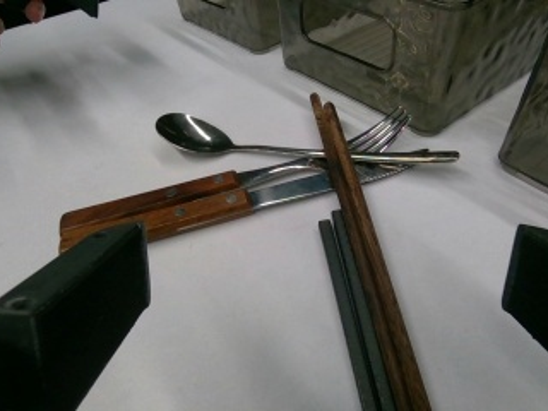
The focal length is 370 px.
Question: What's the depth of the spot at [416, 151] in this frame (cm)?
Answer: It's about 20.1 centimeters away.

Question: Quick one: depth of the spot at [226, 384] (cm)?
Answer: The depth is 14.1 centimeters.

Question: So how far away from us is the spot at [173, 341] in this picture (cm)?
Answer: Approximately 15.6 centimeters.

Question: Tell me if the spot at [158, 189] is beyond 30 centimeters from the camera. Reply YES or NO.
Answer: NO.

